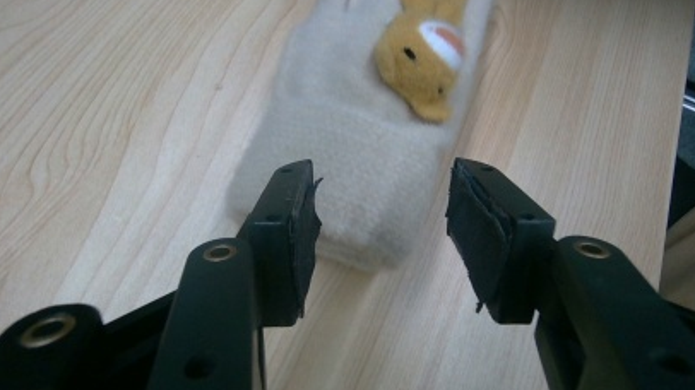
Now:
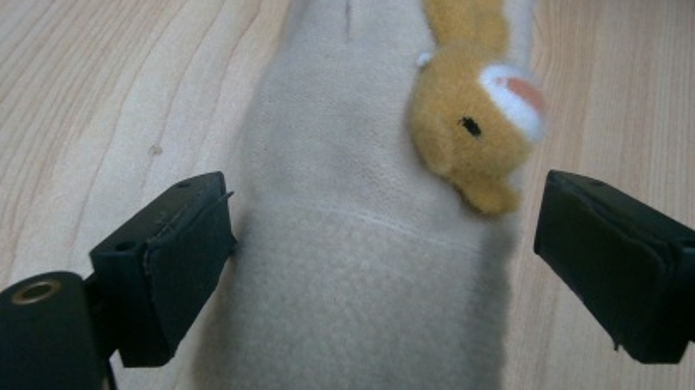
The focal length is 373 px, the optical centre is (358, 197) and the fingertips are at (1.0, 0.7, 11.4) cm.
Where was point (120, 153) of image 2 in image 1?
[196, 87]
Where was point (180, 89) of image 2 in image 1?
[238, 50]
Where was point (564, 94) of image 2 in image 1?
[519, 68]
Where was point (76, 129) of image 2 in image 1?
[170, 70]
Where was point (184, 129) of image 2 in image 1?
[238, 75]
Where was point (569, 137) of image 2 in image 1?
[519, 98]
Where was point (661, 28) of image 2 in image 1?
[611, 25]
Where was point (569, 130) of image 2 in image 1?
[520, 93]
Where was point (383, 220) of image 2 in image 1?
[353, 110]
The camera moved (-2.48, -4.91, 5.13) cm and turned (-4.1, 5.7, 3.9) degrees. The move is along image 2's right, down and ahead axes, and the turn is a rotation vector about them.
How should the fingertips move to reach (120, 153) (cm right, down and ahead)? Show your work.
Same point in image 1: (196, 87)
Lens distortion: small
Without the rotation = (196, 87) rotated by (4.1, -5.7, -3.9) degrees = (136, 64)
Disparity in y = 64 - 153 = -89 px
Pixels from centre = 64 - 197 = -133 px
Depth = (focal length * move down - pixels from centre * move ahead) / disparity = (373 * (-4.91) - (-133) * 5.13) / (-89) = (-1831.43 - (-682.29)) / (-89) = -1149.14 / (-89) = 12.9 cm
Right of the camera = (x - centre x) * depth / focal length = (120 - 358) * 12.9 / 373 = -8.2 cm
Down from the camera = (y - centre y) * depth / focal length = (153 - 197) * 12.9 / 373 = -1.5 cm
From the fingertips = (right, down, depth) - fingertips = (-8.2, -1.5, 12.9) - (1.0, 0.7, 11.4) = (-9.2, -2.2, 1.5) cm
Between the fingers? no
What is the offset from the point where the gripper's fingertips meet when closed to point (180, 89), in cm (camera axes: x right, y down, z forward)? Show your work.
Same point in image 1: (238, 50)
Lens distortion: small
Without the rotation = (238, 50) rotated by (4.1, -5.7, -3.9) degrees = (179, 22)
Disparity in y = 22 - 89 = -67 px
Pixels from centre = 22 - 197 = -175 px
Depth = (focal length * move down - pixels from centre * move ahead) / disparity = (373 * (-4.91) - (-175) * 5.13) / (-67) = (-1831.43 - (-897.75)) / (-67) = -933.68 / (-67) = 13.9 cm
Right of the camera = (x - centre x) * depth / focal length = (180 - 358) * 13.9 / 373 = -6.6 cm
Down from the camera = (y - centre y) * depth / focal length = (89 - 197) * 13.9 / 373 = -4.0 cm
From the fingertips = (right, down, depth) - fingertips = (-6.6, -4.0, 13.9) - (1.0, 0.7, 11.4) = (-7.6, -4.7, 2.5) cm
Between the fingers? no
